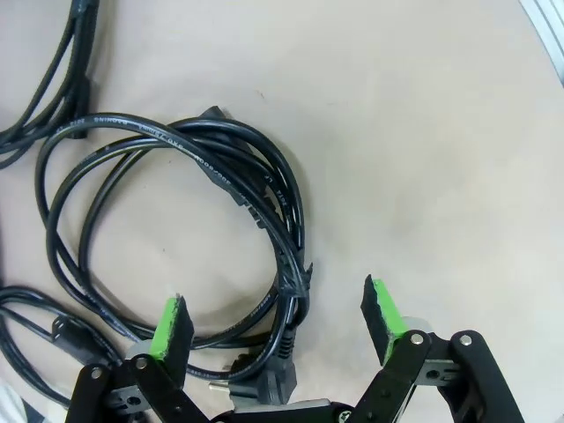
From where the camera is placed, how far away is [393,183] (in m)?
0.158

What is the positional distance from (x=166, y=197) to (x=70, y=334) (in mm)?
114

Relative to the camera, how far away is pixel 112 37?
0.434 ft

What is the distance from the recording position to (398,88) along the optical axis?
0.465ft

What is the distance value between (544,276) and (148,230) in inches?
10.73

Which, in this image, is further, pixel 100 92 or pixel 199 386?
pixel 199 386

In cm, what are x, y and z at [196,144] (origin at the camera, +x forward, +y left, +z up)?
(12.5, 3.6, 2.9)

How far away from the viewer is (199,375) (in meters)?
0.174

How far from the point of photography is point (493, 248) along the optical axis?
0.170 m

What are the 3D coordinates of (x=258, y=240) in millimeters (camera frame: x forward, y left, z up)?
(170, 13, -13)

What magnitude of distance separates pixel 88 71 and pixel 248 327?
0.554 feet

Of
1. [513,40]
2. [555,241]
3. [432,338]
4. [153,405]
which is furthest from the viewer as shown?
[555,241]

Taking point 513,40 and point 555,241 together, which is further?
point 555,241

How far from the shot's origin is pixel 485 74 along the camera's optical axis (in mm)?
136

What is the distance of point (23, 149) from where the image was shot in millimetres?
136

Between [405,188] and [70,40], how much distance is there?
7.96 inches

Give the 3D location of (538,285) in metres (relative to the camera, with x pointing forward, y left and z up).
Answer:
(0.181, -0.190, -0.052)

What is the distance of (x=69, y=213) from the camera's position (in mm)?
166

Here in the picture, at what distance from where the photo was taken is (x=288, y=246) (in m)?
0.148

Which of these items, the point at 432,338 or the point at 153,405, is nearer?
the point at 153,405

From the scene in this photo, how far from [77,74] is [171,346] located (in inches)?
5.30

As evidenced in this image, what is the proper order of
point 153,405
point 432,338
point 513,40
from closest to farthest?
1. point 153,405
2. point 432,338
3. point 513,40

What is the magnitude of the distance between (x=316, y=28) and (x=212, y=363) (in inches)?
8.40
